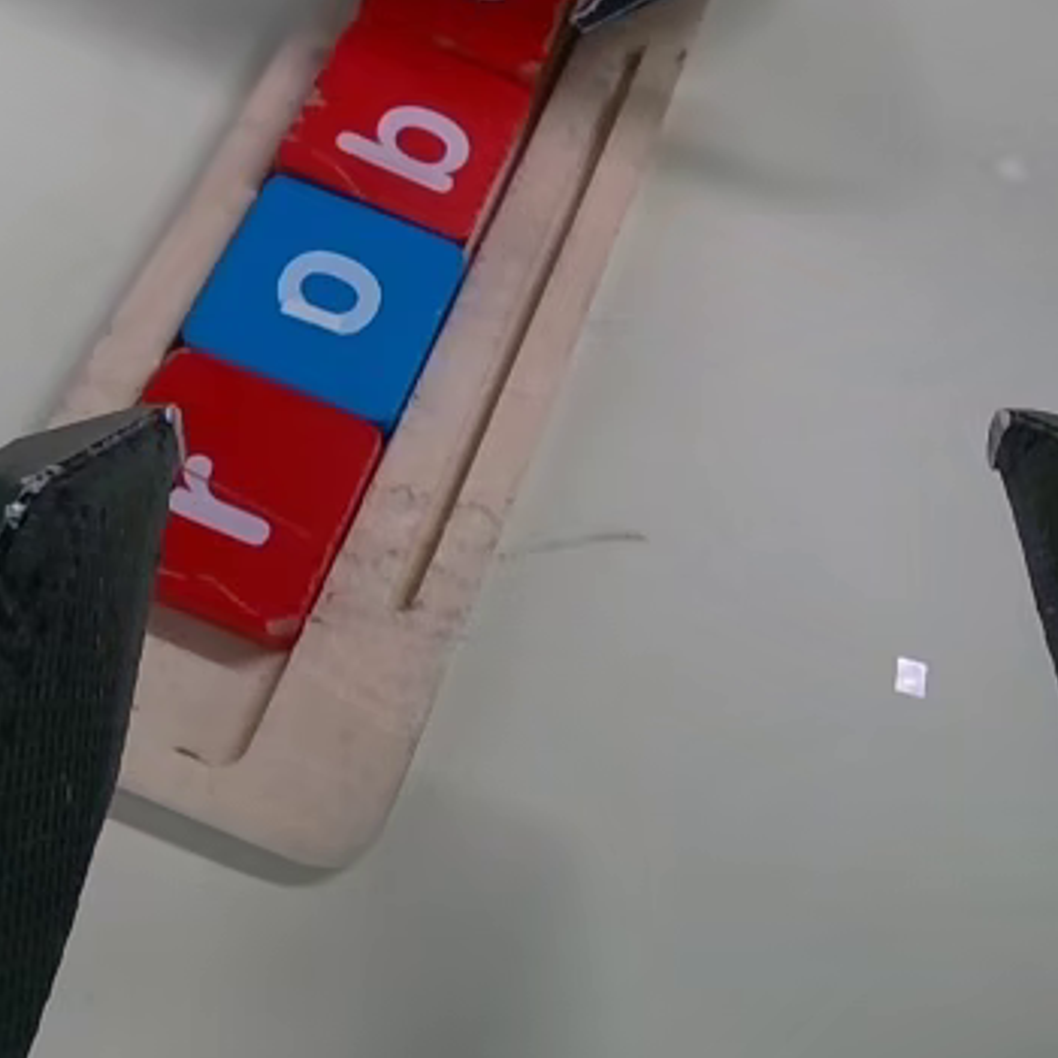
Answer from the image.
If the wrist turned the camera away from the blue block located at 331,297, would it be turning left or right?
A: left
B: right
B

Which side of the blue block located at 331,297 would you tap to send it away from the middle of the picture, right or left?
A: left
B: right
B

